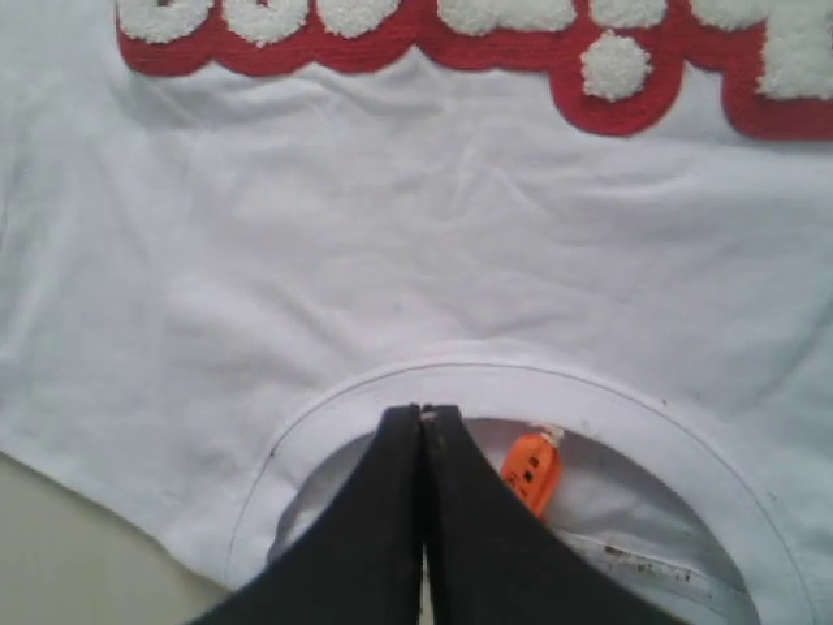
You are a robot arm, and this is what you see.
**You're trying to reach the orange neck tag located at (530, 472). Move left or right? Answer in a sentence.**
Horizontally, the orange neck tag located at (530, 472) is offset from the gripper to the right.

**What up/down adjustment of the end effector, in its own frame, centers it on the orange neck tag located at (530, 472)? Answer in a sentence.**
The gripper's vertical error to the orange neck tag located at (530, 472), expressed in its own frame, is 2.0 inches down.

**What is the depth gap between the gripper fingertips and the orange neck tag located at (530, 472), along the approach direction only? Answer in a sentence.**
The forward distance from the fingertips along the approach axis to the orange neck tag located at (530, 472) is 2.5 inches.

